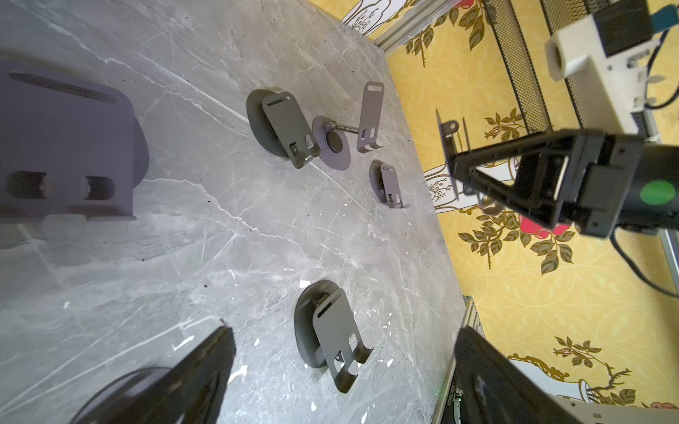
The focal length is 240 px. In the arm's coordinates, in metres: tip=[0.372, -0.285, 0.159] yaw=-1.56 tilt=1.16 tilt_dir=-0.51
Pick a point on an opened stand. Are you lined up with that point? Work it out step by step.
Opened stand: pixel (369, 117)
Going straight down, the gripper lands at: (200, 334)
Gap right in the image ≈ 0.124 m
Gap up in the image ≈ 0.242 m
Image right, in the arm's axes = (cos(yaw), sin(yaw)) = (cos(-1.56), sin(-1.56)) = (0.011, -1.000)
Image up, in the arm's axes = (-sin(yaw), cos(yaw)) = (1.000, 0.011)
Move = gap right × image right + gap up × image up = 0.124 × (0.011, -1.000) + 0.242 × (1.000, 0.011) = (0.243, -0.121) m
Target = tip + move = (0.372, -0.285) + (0.243, -0.121) = (0.615, -0.406) m
Length of the move = √(0.243² + (-0.121)²) = 0.271 m
Lined up (within 0.02 m)? 0.271 ≥ 0.02, so no
